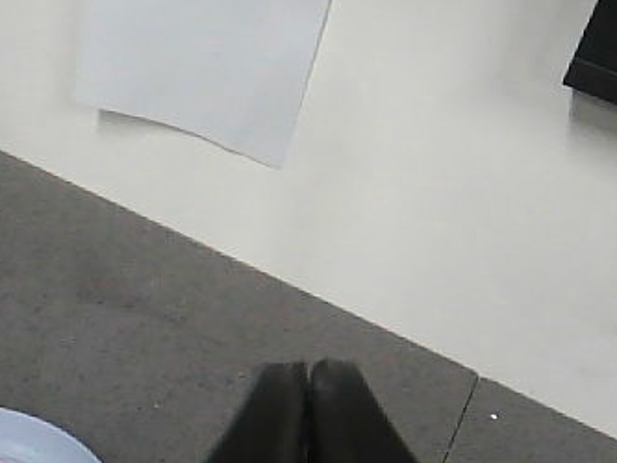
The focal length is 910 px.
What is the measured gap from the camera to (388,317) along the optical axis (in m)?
0.848

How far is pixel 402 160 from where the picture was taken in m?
0.774

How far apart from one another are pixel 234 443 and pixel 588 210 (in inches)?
26.76

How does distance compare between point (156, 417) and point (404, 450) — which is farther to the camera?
point (156, 417)

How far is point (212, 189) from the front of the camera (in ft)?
2.822

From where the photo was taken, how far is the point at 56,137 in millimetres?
902

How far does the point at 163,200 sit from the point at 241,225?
0.273 ft

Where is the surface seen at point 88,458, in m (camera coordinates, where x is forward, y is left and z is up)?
(0.620, 0.147, -0.152)

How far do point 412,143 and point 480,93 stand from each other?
7.4 centimetres

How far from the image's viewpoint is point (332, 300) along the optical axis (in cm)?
86.4

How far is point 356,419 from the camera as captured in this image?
0.099 metres

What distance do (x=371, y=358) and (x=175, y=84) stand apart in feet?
0.983

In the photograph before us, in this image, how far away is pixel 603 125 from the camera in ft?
2.295

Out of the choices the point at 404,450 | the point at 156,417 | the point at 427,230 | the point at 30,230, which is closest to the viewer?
the point at 404,450

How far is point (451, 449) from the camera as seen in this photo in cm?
73.9

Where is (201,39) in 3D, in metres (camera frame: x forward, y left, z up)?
(0.783, 0.092, 0.166)

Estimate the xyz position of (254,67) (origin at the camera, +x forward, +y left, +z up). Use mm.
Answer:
(781, 45, 141)

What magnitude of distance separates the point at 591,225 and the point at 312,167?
242 mm

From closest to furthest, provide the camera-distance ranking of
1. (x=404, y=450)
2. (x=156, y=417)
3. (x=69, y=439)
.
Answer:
(x=404, y=450)
(x=69, y=439)
(x=156, y=417)

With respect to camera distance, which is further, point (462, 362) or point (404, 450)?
point (462, 362)

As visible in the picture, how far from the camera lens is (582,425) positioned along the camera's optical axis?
0.795 m

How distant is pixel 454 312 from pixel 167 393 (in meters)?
0.265

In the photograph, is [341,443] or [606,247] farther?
[606,247]
